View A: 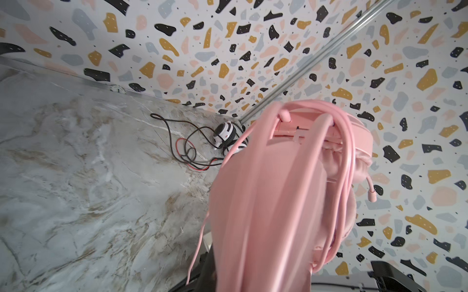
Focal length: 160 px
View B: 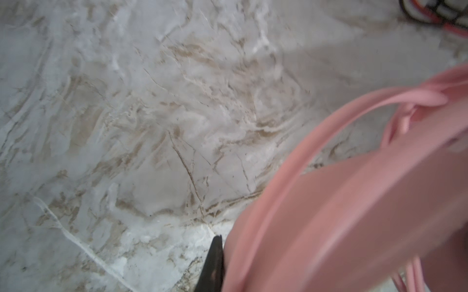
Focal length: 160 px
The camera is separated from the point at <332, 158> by 7.5 in.
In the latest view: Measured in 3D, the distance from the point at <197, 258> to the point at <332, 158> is 7.3 in.
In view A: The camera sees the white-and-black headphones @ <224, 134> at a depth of 24.6 in.
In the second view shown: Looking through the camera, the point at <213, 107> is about 8.1 in away.
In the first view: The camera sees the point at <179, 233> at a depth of 16.8 in.
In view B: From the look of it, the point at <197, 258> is 7.1 in from the camera.
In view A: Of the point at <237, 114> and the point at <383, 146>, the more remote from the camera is the point at <237, 114>.
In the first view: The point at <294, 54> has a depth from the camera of 26.3 in.
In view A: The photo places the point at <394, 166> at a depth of 23.3 in.
